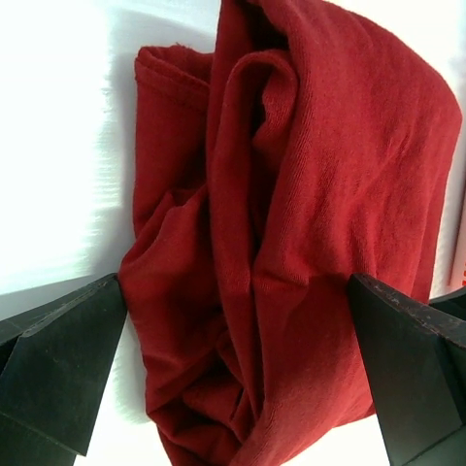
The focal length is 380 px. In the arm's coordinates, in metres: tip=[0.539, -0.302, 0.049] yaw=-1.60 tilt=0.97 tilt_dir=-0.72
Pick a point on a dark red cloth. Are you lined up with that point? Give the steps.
Dark red cloth: at (295, 148)
Going straight down, the gripper lands at: (234, 279)
Offset right in the image ≈ -0.006 m, after correcting for the viewing angle (in raw pixels, the point is right of the landing spot)
Offset up in the image ≈ 0.049 m
Image right, in the arm's axes = (cos(yaw), sin(yaw)) = (cos(-1.60), sin(-1.60)) = (-0.029, -1.000)
Image up, in the arm's axes = (-sin(yaw), cos(yaw)) = (1.000, -0.029)
Move = offset right × image right + offset up × image up = -0.006 × (-0.029, -1.000) + 0.049 × (1.000, -0.029) = (0.049, 0.005) m
Target = tip + move = (0.539, -0.302) + (0.049, 0.005) = (0.588, -0.297) m
Distance to move = √(0.049² + 0.005²) = 0.049 m
Lined up (within 0.02 m)? 0.049 ≥ 0.02, so no
